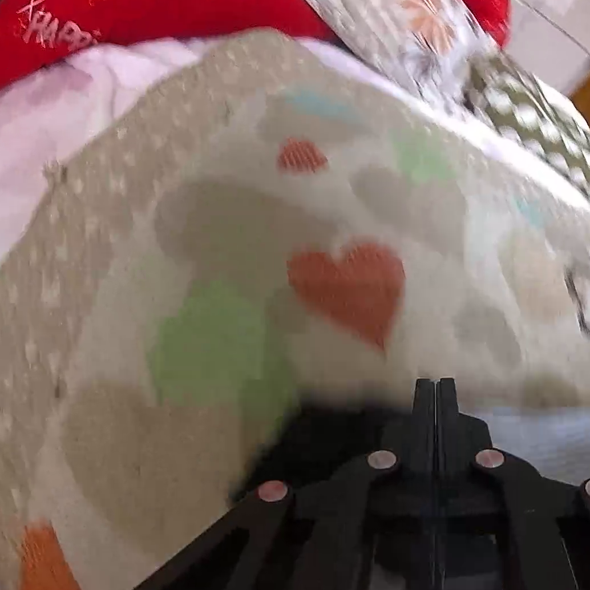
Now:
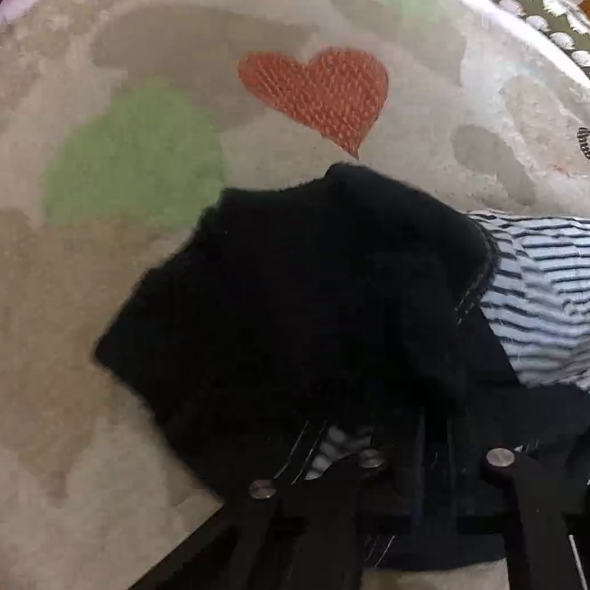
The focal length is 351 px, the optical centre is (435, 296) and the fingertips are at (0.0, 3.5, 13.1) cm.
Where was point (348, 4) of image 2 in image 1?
[367, 183]
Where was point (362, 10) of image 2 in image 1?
[378, 188]
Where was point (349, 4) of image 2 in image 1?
[368, 182]
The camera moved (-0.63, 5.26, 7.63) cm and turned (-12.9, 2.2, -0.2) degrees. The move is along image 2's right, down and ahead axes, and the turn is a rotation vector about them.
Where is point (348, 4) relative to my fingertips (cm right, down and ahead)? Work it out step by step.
In image 1: (367, 183)
Lens distortion: too large to triangulate
Depth ≈ 18.7 cm
Right of the camera ≈ -6.4 cm
Down from the camera ≈ -21.7 cm
Offset = (right, down, depth) - fingertips = (-6.4, -21.7, 18.7) - (0.0, 3.5, 13.1) = (-6.4, -25.2, 5.6) cm
Between the fingers? no
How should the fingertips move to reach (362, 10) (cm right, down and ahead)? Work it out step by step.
In image 1: (378, 188)
Lens distortion: too large to triangulate
Depth ≈ 19.3 cm
Right of the camera ≈ -5.5 cm
Down from the camera ≈ -21.4 cm
Offset = (right, down, depth) - fingertips = (-5.5, -21.4, 19.3) - (0.0, 3.5, 13.1) = (-5.5, -24.9, 6.2) cm
Between the fingers? no
